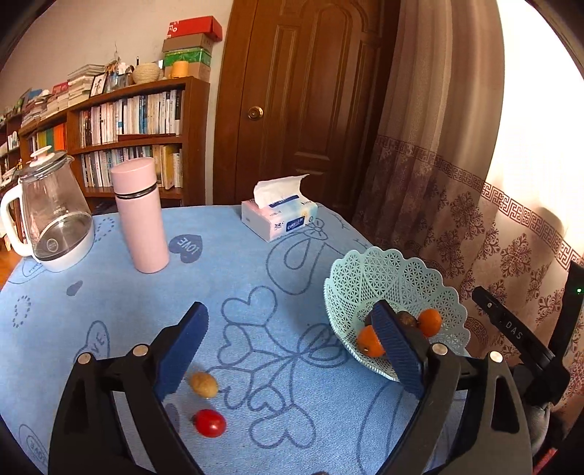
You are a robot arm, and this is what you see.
(1) If you stuck a marker halfway between the large orange @ (429, 320) and the pink flask @ (134, 177), which side of the marker would the pink flask @ (134, 177) be on, right or left? Return JSON.
Solution: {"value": "left"}
(2) To protect a centred gripper from the pink flask @ (134, 177), on which side should a bumper pad go, left or right? Return JSON.
Solution: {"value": "left"}
(3) Which edge of the image, right or left, should be trimmed inward to remove the red fruit @ (210, 422) while keeping the large orange @ (429, 320)? Return JSON.
Solution: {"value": "left"}
(4) To crop the large orange @ (429, 320) out of the photo while keeping the tissue pack @ (284, 215), which edge should you trim from: bottom or top? Return JSON.
Solution: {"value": "bottom"}
